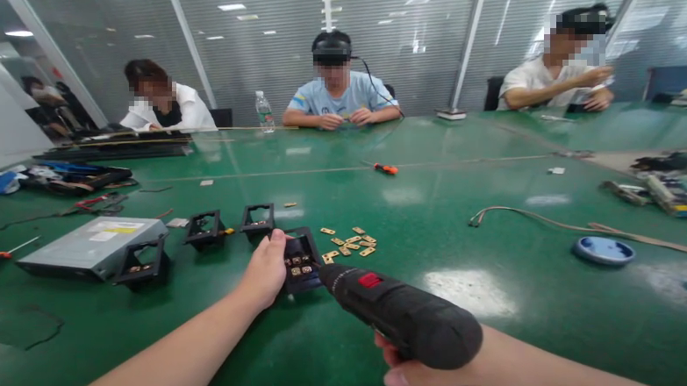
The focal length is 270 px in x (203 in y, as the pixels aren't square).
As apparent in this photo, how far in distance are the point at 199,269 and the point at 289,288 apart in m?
0.194

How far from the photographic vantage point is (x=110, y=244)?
43.5cm

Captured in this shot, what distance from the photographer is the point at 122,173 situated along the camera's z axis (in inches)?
33.22

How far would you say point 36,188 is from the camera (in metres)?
0.796

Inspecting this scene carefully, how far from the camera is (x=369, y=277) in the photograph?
0.208m

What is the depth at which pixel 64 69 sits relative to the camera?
2.412m

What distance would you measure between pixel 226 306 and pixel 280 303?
92 mm

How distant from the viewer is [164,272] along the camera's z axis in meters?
0.411

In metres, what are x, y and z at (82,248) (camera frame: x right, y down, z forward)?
(-0.456, 0.125, 0.424)

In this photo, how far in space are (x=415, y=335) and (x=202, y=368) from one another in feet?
0.733

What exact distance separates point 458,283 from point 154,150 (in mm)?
1226

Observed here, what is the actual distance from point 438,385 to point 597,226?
20.46 inches

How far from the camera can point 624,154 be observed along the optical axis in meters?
0.866

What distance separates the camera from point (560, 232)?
0.510 meters

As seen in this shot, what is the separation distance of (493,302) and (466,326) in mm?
247

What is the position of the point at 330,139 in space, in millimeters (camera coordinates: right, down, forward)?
(-76, -357, 1467)

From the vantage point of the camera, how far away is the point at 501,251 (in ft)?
1.494

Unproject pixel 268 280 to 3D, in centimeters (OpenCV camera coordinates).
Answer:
(-9.2, 14.2, 31.4)
